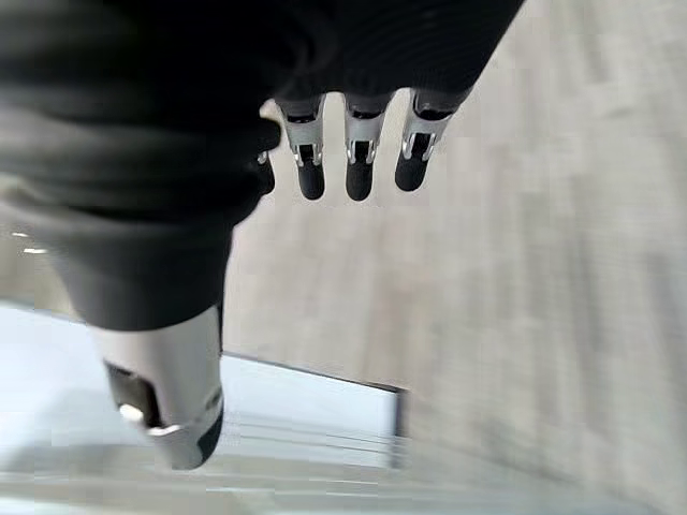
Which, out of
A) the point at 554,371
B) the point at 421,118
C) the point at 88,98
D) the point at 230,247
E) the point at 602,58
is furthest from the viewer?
the point at 602,58

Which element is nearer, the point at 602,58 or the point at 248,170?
the point at 248,170

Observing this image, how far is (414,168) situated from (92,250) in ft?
0.481

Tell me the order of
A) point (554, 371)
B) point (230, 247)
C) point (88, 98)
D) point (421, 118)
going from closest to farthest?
point (88, 98) < point (230, 247) < point (421, 118) < point (554, 371)

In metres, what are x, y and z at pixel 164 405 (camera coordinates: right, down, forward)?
(-0.031, 0.025, 0.066)

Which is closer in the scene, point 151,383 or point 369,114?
point 151,383

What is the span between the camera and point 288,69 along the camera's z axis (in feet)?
0.217

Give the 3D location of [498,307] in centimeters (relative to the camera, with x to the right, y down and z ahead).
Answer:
(39.3, 7.7, 77.8)

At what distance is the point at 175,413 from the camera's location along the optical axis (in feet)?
0.222

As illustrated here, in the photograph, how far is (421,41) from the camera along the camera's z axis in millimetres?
77

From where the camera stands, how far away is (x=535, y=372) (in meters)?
0.692

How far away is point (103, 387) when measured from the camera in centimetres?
58.2

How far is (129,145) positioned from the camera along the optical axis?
4.5 centimetres

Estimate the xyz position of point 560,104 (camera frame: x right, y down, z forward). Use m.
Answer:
(0.619, -0.448, 0.898)

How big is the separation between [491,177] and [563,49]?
0.432 metres

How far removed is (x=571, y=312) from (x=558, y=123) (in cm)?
51.0

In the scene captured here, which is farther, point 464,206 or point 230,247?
point 464,206

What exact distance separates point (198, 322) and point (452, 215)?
3.128 feet

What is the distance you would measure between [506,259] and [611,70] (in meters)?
0.576

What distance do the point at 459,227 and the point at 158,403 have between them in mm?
931

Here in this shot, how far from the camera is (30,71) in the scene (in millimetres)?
44

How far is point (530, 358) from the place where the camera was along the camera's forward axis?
70.5 cm

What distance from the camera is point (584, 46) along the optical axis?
92.0 centimetres
